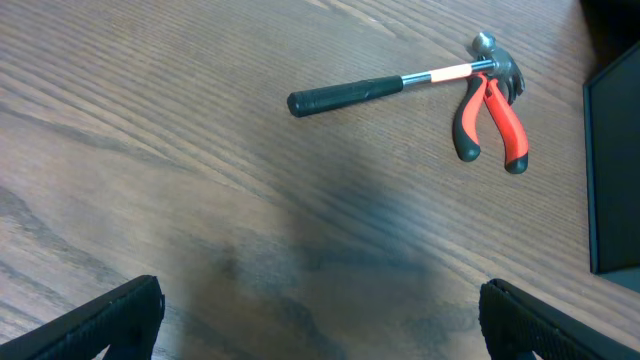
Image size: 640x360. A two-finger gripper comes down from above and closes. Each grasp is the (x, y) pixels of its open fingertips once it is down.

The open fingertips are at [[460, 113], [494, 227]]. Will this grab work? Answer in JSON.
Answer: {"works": false, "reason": "finger_hits_object"}

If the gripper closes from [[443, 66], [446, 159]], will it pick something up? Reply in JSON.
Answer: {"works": true}

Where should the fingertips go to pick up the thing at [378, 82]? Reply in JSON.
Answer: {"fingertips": [[395, 123], [406, 64]]}

